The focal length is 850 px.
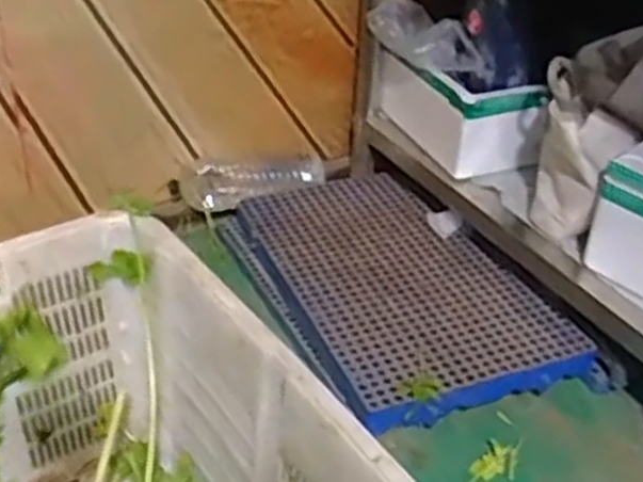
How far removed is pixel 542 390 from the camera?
1357 millimetres

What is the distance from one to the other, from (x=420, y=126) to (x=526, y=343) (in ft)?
1.58

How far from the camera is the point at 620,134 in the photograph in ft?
4.37

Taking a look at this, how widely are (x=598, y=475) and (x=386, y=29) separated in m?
0.83

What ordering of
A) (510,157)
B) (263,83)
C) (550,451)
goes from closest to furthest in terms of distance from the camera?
(550,451), (510,157), (263,83)

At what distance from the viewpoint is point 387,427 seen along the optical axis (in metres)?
1.23

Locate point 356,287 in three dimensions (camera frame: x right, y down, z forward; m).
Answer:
(0.061, 0.081, 1.480)

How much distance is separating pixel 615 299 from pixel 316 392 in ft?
2.08

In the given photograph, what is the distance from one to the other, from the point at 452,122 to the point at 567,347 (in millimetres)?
443

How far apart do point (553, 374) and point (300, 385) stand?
65.1cm

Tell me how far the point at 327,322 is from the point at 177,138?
1.635 feet

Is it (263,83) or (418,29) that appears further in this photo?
(263,83)

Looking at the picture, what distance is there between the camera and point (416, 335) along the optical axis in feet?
4.50

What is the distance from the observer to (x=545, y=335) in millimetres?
1366

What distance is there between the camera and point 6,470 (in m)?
1.09

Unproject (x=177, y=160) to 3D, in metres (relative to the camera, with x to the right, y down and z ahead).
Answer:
(-0.277, -0.155, 1.641)

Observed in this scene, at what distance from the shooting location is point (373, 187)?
177.2 cm

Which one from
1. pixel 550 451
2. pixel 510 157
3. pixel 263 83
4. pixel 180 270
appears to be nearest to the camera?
pixel 180 270

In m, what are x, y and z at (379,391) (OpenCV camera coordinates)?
(0.084, 0.220, 1.238)

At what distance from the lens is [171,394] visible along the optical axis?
1.11m

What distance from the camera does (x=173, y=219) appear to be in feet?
5.52

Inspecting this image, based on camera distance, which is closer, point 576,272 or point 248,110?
point 576,272

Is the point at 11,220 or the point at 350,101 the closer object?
the point at 11,220
